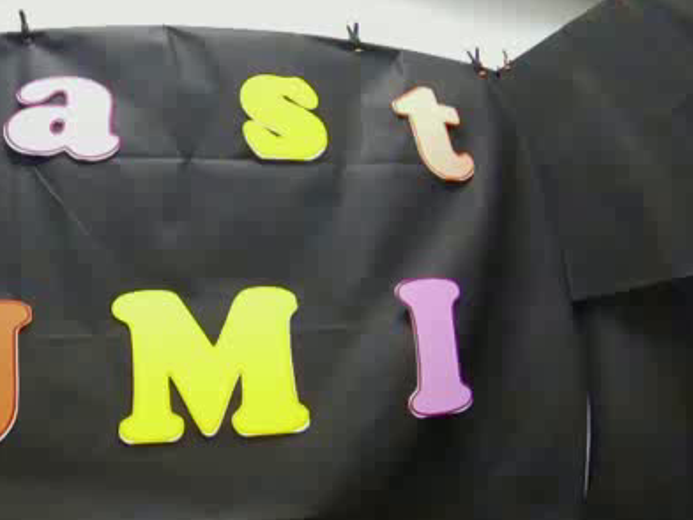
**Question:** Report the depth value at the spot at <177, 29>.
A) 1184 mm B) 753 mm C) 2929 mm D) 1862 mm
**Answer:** A) 1184 mm

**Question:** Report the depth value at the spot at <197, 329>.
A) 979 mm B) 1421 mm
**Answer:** A) 979 mm

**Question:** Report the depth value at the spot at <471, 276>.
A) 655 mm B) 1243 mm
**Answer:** B) 1243 mm

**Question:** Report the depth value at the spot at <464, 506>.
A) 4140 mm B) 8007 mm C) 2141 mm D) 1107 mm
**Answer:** D) 1107 mm

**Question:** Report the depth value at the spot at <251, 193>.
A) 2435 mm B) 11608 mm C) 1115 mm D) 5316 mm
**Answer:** C) 1115 mm

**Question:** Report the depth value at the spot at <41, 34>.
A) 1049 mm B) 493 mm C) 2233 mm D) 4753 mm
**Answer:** A) 1049 mm

